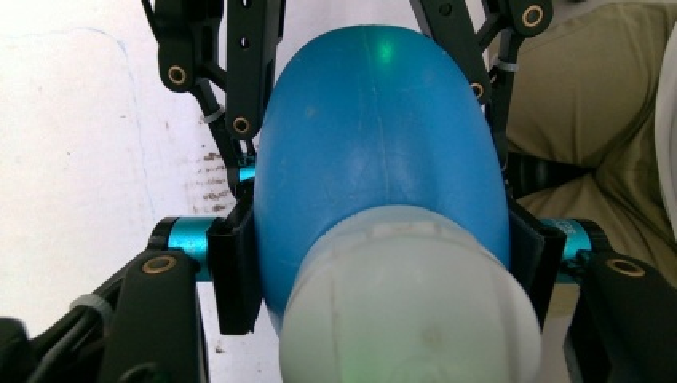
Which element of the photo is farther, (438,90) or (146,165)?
(146,165)

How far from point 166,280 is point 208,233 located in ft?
0.050

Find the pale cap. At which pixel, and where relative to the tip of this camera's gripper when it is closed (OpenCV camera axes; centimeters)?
(411, 307), offset (0.2, 1.1, -5.9)

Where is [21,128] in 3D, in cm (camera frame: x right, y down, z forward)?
(-27.9, -5.6, 30.2)

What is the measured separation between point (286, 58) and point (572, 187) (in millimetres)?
420

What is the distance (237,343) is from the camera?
0.321 metres

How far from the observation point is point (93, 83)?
0.296m

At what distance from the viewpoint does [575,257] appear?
0.079 m

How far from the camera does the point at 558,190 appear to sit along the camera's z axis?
48.1cm

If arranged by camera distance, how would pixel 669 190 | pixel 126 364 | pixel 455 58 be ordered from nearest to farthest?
pixel 126 364 → pixel 455 58 → pixel 669 190

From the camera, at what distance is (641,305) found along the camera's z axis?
0.061 metres

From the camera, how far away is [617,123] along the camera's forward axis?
15.76 inches

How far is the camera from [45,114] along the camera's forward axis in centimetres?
30.0

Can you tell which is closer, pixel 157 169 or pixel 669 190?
pixel 157 169

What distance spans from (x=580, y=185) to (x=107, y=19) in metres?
0.566

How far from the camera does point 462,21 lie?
97 mm

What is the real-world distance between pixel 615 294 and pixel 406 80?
5.7 centimetres

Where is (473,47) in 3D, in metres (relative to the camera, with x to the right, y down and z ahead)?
(0.040, -0.043, 0.101)
